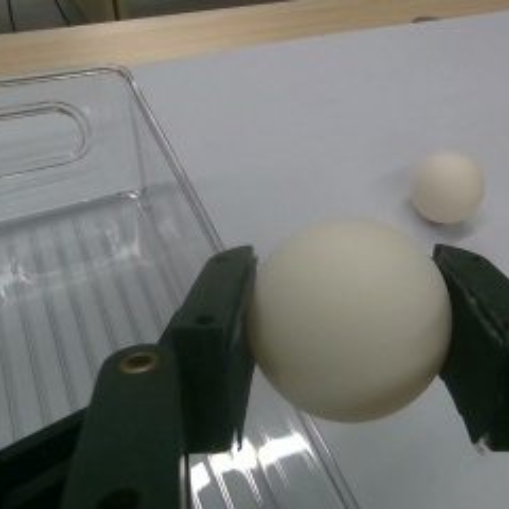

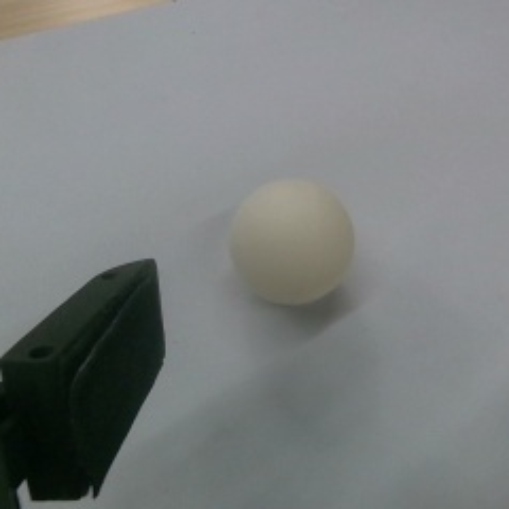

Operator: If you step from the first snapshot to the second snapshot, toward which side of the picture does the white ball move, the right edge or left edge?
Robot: left edge
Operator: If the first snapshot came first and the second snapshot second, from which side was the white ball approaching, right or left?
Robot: right
